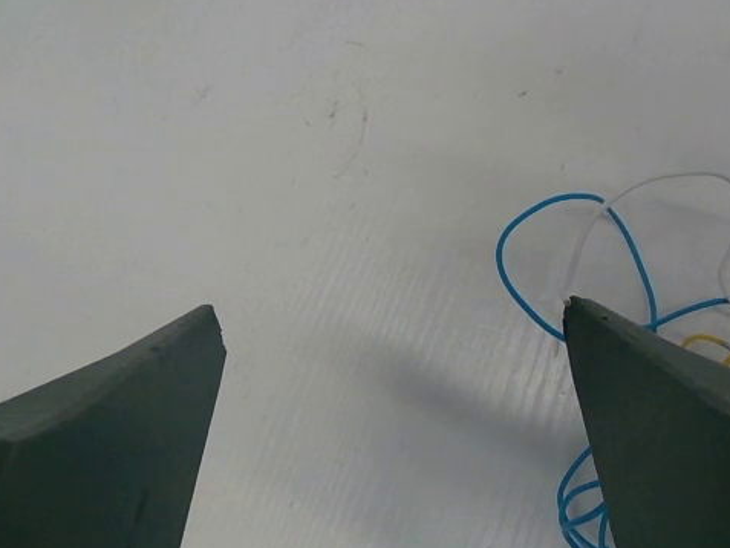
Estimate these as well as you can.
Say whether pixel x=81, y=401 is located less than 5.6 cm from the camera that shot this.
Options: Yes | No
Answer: No
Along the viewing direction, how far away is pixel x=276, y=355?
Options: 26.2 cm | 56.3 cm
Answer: 26.2 cm
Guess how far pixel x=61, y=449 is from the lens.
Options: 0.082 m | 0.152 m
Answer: 0.082 m
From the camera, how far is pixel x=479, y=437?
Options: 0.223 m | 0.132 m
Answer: 0.223 m
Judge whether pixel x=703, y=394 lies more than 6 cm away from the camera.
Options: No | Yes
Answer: Yes
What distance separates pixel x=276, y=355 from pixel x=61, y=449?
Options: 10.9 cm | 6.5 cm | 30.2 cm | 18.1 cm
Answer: 18.1 cm
